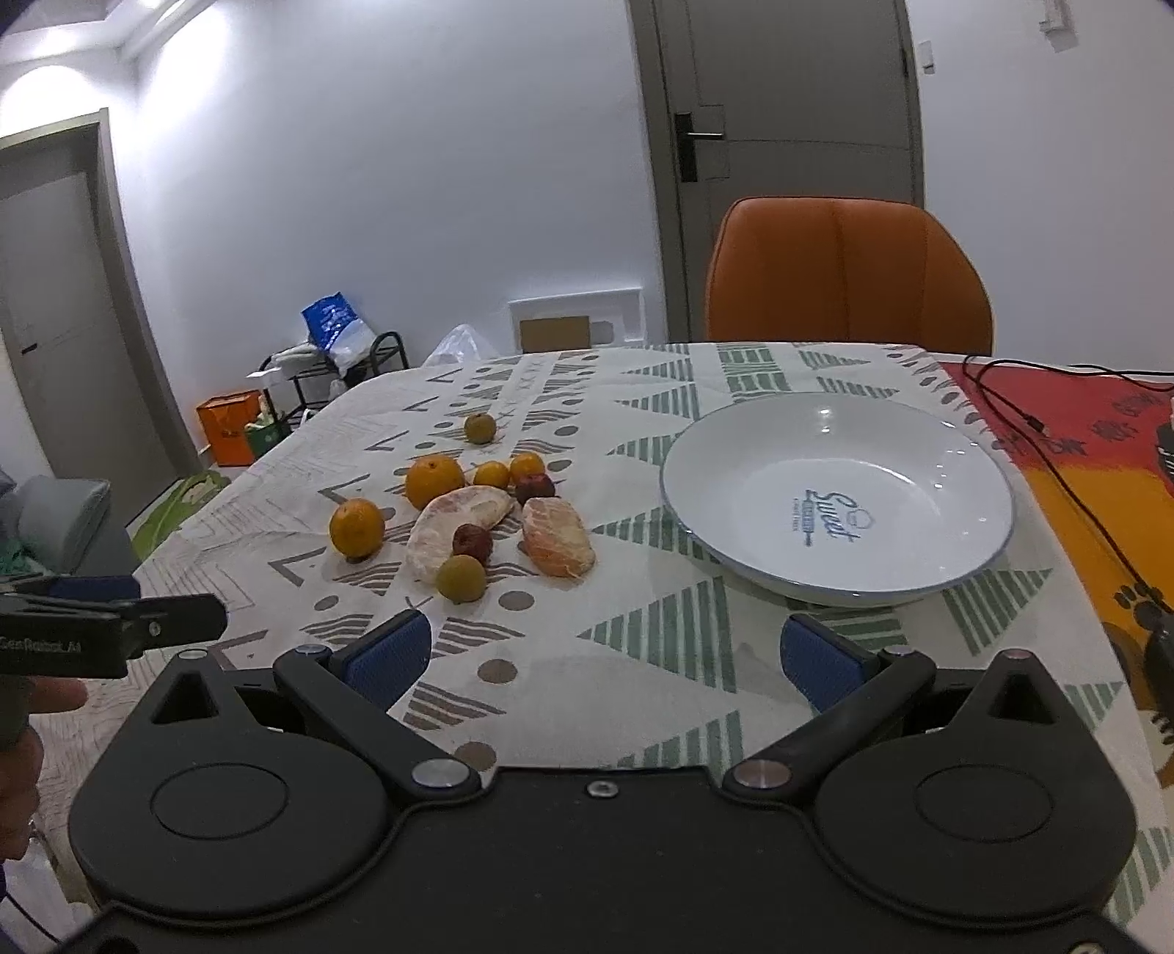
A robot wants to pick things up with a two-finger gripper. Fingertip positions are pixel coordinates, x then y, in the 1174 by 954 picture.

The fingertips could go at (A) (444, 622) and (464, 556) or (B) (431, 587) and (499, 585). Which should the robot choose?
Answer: B

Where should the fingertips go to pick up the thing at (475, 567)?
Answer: [[427, 591], [501, 580]]

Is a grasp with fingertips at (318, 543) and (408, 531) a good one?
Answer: Yes

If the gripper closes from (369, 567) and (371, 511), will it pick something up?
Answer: Yes

